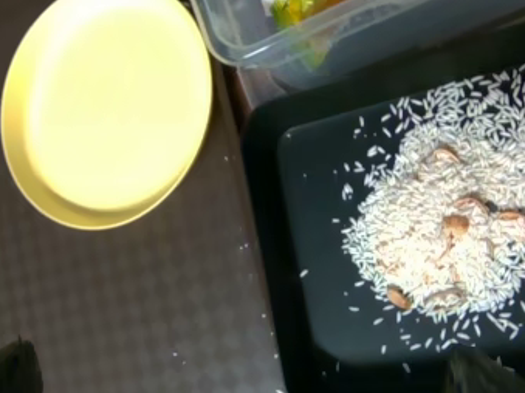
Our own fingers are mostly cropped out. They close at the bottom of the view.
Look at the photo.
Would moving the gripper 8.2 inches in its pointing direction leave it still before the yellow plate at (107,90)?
Yep
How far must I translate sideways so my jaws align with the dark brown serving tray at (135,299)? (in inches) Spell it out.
Left: three inches
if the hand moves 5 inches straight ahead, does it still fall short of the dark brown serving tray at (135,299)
Yep
